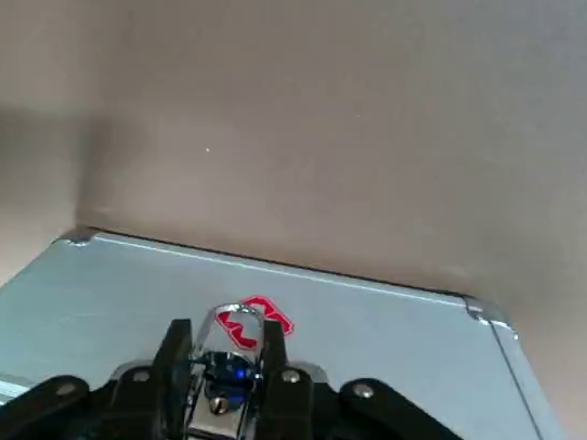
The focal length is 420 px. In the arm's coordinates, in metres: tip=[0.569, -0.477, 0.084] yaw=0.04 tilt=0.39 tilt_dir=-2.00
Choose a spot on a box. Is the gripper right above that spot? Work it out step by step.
Box: pixel (357, 320)
Going straight down, the gripper lands at: (228, 342)
Error right in the picture ≈ 0.050 m
Error up in the picture ≈ -0.024 m (as if seen from straight overhead; perspective puts the point's pixel above the landing spot)
Picture right, in the arm's axes = (cos(yaw), sin(yaw)) = (cos(0.04), sin(0.04)) = (0.999, 0.040)
Picture up, in the arm's axes = (-sin(yaw), cos(yaw)) = (-0.040, 0.999)
Move = error right · picture right + error up · picture up = 0.050 · (0.999, 0.040) + (-0.024) · (-0.040, 0.999) = (0.051, -0.022) m
New position = tip + move = (0.569, -0.477) + (0.051, -0.022) = (0.620, -0.499) m
Distance to move = √(0.051² + (-0.022)²) = 0.056 m
Lined up (within 0.02 m)? 0.056 ≥ 0.02, so no
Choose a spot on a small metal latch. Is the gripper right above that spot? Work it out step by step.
Small metal latch: pixel (226, 344)
Going straight down, the gripper lands at: (228, 342)
Error right in the picture ≈ -0.006 m
Error up in the picture ≈ -0.017 m
Picture right, in the arm's axes = (cos(yaw), sin(yaw)) = (cos(0.04), sin(0.04)) = (0.999, 0.040)
Picture up, in the arm's axes = (-sin(yaw), cos(yaw)) = (-0.040, 0.999)
Move = error right · picture right + error up · picture up = -0.006 · (0.999, 0.040) + (-0.017) · (-0.040, 0.999) = (-0.005, -0.017) m
New position = tip + move = (0.569, -0.477) + (-0.005, -0.017) = (0.564, -0.494) m
Distance to move = √((-0.005)² + (-0.017)²) = 0.018 m
Lined up (within 0.02 m)? 0.018 < 0.02, so yes
